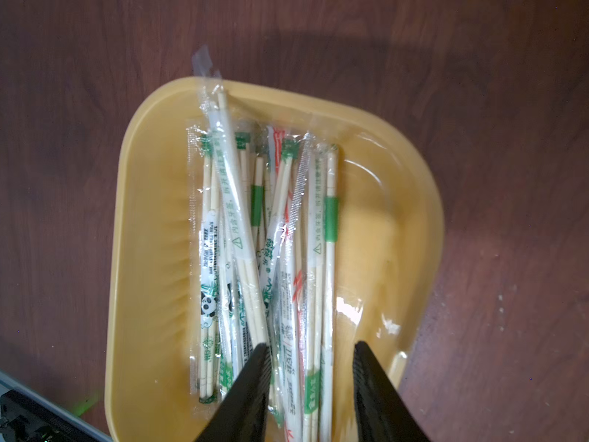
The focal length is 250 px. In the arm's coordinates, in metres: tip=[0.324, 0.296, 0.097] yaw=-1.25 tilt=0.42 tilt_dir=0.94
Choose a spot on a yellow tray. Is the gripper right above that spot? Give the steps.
Yellow tray: at (390, 235)
Spot straight below the gripper: (347, 283)
Offset right in the image ≈ 0.027 m
Offset up in the image ≈ 0.033 m
Image right, in the arm's axes = (cos(yaw), sin(yaw)) = (cos(-1.25), sin(-1.25)) = (0.315, -0.949)
Image up, in the arm's axes = (-sin(yaw), cos(yaw)) = (0.949, 0.315)
Move = offset right × image right + offset up × image up = 0.027 × (0.315, -0.949) + 0.033 × (0.949, 0.315) = (0.040, -0.015) m
Goal = tip + move = (0.324, 0.296) + (0.040, -0.015) = (0.364, 0.281) m
Distance to move = √(0.040² + (-0.015)²) = 0.043 m
Lined up (within 0.02 m)? 0.043 ≥ 0.02, so no
